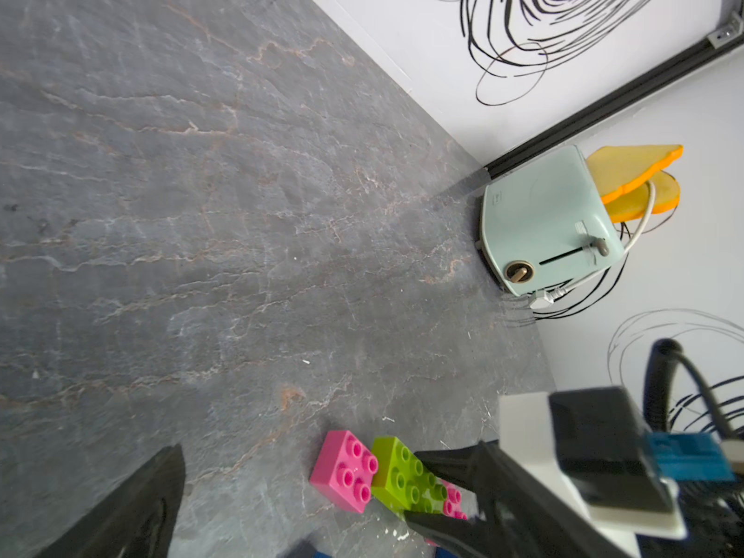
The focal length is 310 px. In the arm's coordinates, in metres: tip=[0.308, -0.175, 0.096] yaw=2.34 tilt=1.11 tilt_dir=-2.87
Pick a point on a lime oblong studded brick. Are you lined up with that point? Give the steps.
Lime oblong studded brick: pixel (405, 487)
Where the gripper would land, going straight down: (202, 452)
Offset right in the image ~ 0.124 m
Offset up in the image ~ -0.021 m
Image right, in the arm's axes = (cos(yaw), sin(yaw)) = (cos(2.34), sin(2.34)) = (-0.696, 0.718)
Image up, in the arm's axes = (-sin(yaw), cos(yaw)) = (-0.718, -0.696)
Move = offset right * image right + offset up * image up = 0.124 * (-0.696, 0.718) + (-0.021) * (-0.718, -0.696) = (-0.071, 0.104) m
Goal = tip + move = (0.308, -0.175) + (-0.071, 0.104) = (0.237, -0.071) m
Distance to move = sqrt((-0.071)**2 + 0.104**2) = 0.126 m
Lined up (within 0.02 m)? 0.126 >= 0.02, so no
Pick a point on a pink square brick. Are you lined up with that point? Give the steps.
Pink square brick: pixel (346, 468)
Where the gripper would land, going straight down: (202, 452)
Offset right in the image ~ 0.081 m
Offset up in the image ~ -0.009 m
Image right, in the arm's axes = (cos(yaw), sin(yaw)) = (cos(2.34), sin(2.34)) = (-0.696, 0.718)
Image up, in the arm's axes = (-sin(yaw), cos(yaw)) = (-0.718, -0.696)
Move = offset right * image right + offset up * image up = 0.081 * (-0.696, 0.718) + (-0.009) * (-0.718, -0.696) = (-0.050, 0.064) m
Goal = tip + move = (0.308, -0.175) + (-0.050, 0.064) = (0.258, -0.111) m
Distance to move = sqrt((-0.050)**2 + 0.064**2) = 0.081 m
Lined up (within 0.02 m)? 0.081 >= 0.02, so no
